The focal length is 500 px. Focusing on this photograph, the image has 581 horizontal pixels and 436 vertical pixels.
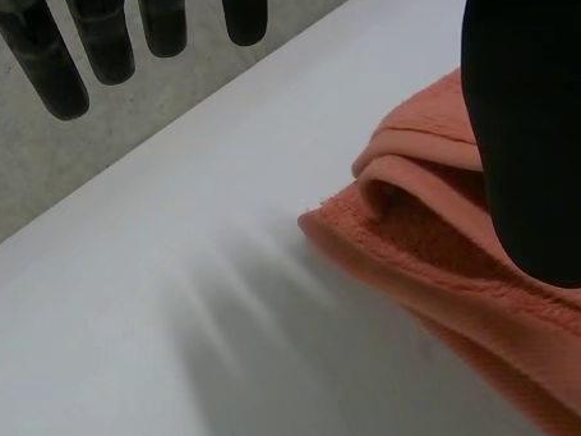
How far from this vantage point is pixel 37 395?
10.46 inches

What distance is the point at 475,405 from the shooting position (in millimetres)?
150

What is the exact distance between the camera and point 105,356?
0.263 meters

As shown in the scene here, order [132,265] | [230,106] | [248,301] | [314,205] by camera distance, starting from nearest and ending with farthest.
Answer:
[248,301]
[314,205]
[132,265]
[230,106]

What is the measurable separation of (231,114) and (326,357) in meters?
0.361

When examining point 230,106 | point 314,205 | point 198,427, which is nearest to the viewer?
point 198,427

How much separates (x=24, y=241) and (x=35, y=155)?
0.352 ft

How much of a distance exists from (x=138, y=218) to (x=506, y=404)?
0.322 metres

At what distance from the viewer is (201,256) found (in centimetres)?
29.9

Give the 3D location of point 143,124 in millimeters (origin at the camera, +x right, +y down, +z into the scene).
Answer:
(-183, -116, 615)

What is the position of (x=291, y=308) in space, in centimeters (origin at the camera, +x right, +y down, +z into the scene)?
(0.0, 4.0, 22.2)

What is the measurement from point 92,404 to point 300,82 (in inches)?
13.41

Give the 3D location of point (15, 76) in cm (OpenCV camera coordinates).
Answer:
(-30.7, -15.9, 54.0)

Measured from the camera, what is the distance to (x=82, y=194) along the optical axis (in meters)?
0.569

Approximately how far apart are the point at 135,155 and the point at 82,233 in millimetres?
159

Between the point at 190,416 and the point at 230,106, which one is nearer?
the point at 190,416

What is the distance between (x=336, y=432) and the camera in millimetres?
163

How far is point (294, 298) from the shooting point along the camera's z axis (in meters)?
0.227

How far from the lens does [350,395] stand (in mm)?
172

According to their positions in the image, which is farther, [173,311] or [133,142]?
[133,142]

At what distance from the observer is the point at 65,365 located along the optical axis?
10.87 inches

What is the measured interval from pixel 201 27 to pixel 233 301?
46.1 centimetres

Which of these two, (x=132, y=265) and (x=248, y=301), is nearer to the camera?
(x=248, y=301)
